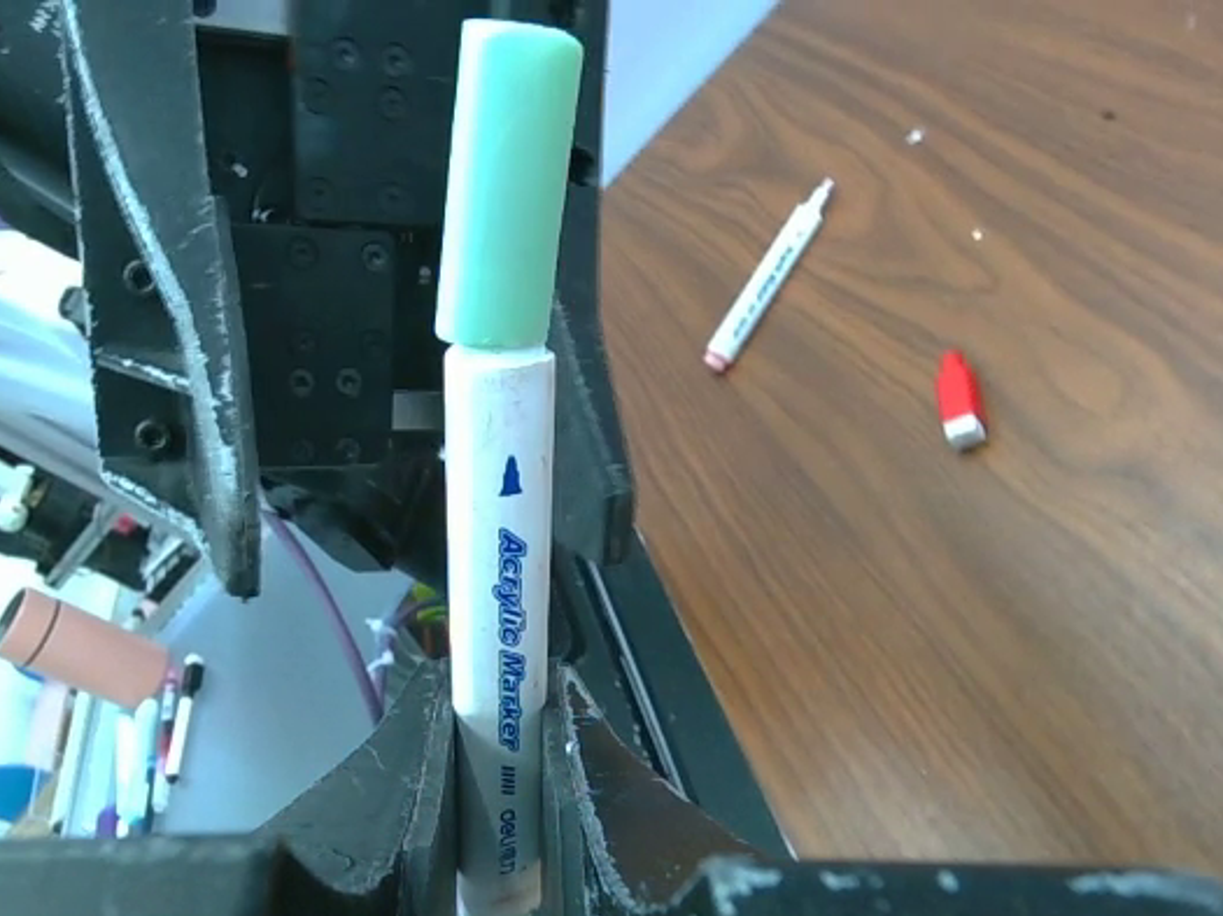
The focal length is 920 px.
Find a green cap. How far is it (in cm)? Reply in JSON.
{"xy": [520, 68], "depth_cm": 8.5}
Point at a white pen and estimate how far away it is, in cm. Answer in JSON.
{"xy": [788, 245], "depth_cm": 45.6}
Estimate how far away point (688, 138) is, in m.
0.596
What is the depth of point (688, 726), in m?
0.375
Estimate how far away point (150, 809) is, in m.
0.689
